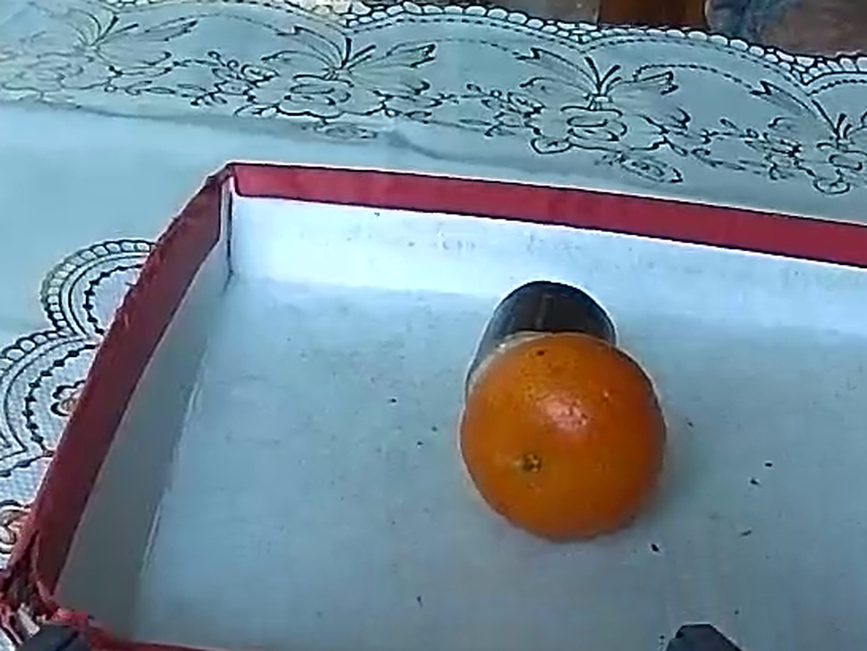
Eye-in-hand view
The orange near x=564, y=432 measures 4.2 centimetres across.
